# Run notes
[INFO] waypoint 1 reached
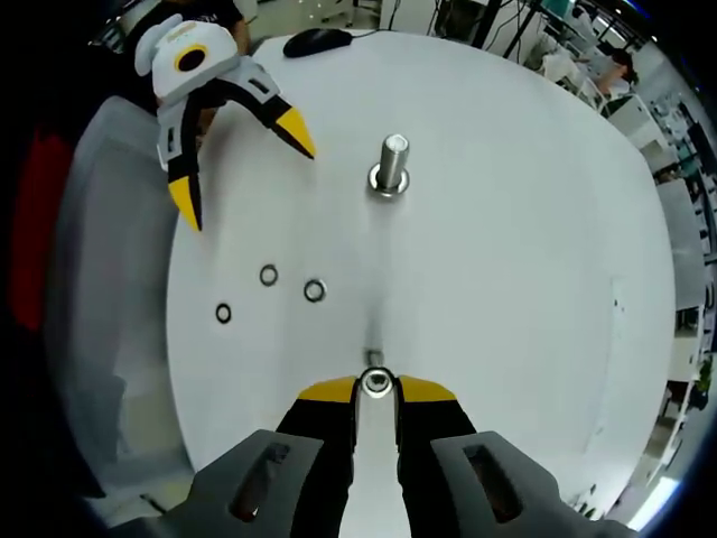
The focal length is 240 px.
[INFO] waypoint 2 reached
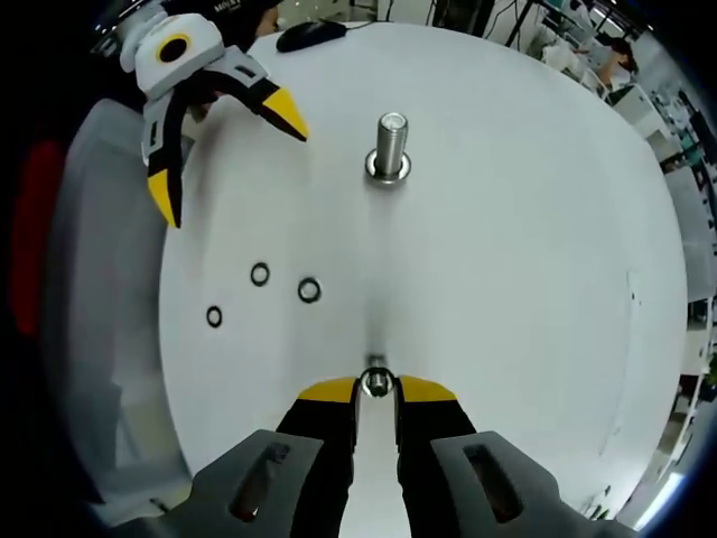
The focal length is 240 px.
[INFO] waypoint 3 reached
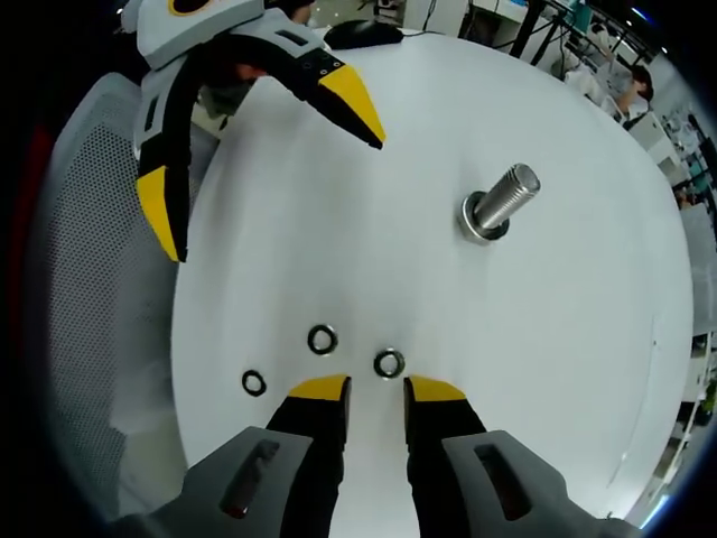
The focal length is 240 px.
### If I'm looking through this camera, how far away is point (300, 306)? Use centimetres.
Its depth is about 14.5 centimetres.

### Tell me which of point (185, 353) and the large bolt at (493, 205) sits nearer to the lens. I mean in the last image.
The large bolt at (493, 205) is closest.

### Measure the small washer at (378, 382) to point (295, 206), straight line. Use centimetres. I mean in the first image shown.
They're about 16.3 centimetres apart.

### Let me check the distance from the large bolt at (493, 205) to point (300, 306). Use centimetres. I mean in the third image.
That's roughly 13.1 centimetres.

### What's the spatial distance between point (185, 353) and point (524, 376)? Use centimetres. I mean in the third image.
The distance is about 25.8 centimetres.

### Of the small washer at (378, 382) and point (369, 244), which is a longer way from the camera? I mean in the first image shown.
Farther: point (369, 244)

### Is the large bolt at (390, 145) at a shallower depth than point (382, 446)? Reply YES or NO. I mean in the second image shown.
YES.

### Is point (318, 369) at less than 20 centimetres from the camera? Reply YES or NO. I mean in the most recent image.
YES.

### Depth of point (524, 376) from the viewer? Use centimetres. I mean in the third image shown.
Roughly 13.5 centimetres from the viewpoint.

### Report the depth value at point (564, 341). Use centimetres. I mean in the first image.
Approximately 19.5 centimetres.

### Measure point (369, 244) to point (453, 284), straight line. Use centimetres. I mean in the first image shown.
Close to 8.1 centimetres.

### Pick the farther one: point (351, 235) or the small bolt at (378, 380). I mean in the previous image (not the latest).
Point (351, 235) is further away.

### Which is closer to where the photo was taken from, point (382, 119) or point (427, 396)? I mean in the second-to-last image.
Point (427, 396) is in front.

